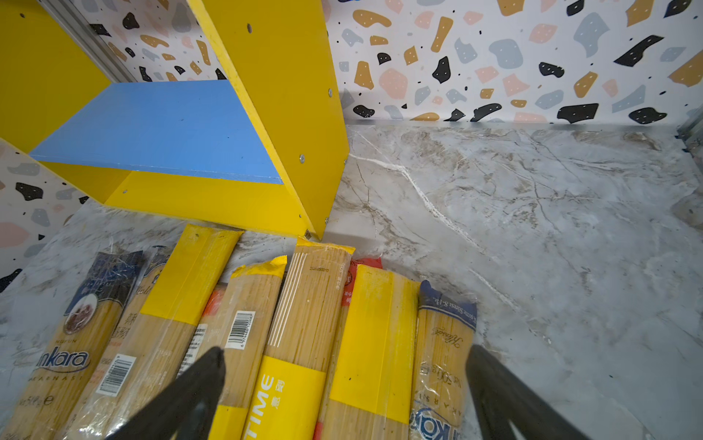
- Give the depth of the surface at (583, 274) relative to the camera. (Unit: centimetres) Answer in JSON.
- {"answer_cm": 30.8}
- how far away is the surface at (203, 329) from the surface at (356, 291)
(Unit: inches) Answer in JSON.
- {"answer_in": 8.4}
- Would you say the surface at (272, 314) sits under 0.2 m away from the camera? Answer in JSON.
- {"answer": false}
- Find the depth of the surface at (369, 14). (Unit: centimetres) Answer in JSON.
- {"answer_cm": 41.7}
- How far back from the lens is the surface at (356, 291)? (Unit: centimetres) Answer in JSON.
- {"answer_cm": 30.0}
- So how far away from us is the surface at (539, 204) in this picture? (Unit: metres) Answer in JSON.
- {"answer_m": 0.367}
